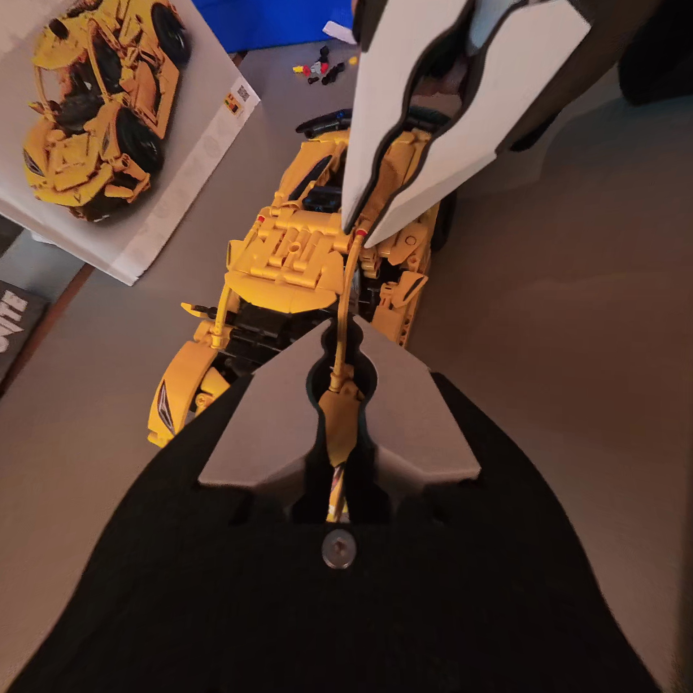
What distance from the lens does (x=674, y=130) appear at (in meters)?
0.201

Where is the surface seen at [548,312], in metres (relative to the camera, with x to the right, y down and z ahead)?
(0.125, -0.021, 0.180)

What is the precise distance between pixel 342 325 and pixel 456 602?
10.9 centimetres

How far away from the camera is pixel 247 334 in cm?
17.2

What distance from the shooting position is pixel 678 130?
0.659ft

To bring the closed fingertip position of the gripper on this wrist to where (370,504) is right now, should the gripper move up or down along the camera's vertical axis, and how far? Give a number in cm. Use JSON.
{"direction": "down", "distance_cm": 10.4}

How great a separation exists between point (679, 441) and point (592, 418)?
3.6 cm

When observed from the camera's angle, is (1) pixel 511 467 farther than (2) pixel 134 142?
No

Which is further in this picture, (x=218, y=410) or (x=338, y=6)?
(x=338, y=6)

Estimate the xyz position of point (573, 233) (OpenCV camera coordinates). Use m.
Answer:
(0.152, -0.075, 0.194)

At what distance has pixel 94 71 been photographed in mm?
233

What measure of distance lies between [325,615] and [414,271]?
0.502 ft

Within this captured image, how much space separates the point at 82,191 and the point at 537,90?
316 millimetres

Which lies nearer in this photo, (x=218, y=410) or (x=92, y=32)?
(x=218, y=410)

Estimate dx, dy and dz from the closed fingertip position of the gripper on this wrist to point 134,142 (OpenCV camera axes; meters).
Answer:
(-0.190, -0.169, 0.109)

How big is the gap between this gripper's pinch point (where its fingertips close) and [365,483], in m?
0.092

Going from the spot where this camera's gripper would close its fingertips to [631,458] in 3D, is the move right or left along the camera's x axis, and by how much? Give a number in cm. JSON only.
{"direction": "right", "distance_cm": 14.3}

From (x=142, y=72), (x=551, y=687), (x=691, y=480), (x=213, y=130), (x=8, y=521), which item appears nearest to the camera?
(x=551, y=687)

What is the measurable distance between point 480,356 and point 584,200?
135mm

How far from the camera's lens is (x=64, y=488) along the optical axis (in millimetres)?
222

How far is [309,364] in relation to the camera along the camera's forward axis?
0.100 metres

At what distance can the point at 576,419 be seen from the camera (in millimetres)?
157

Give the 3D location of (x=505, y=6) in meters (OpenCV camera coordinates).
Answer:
(0.058, -0.125, 0.107)

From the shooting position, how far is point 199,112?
303 millimetres

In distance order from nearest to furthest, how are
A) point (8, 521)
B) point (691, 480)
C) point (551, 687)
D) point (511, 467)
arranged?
point (551, 687)
point (511, 467)
point (691, 480)
point (8, 521)

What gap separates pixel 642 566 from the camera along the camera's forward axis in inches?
5.16

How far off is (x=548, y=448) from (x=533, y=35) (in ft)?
0.574
